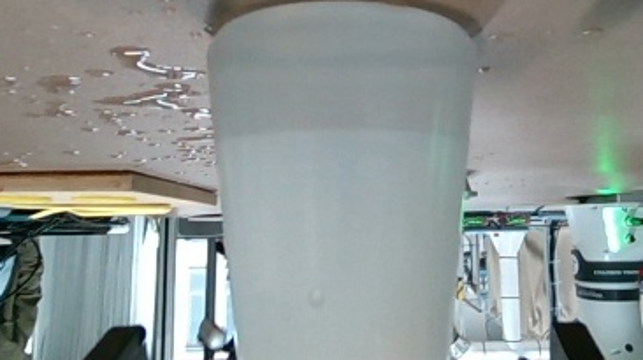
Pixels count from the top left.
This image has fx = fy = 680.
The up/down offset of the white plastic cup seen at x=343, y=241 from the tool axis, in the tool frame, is 2.7 cm up.
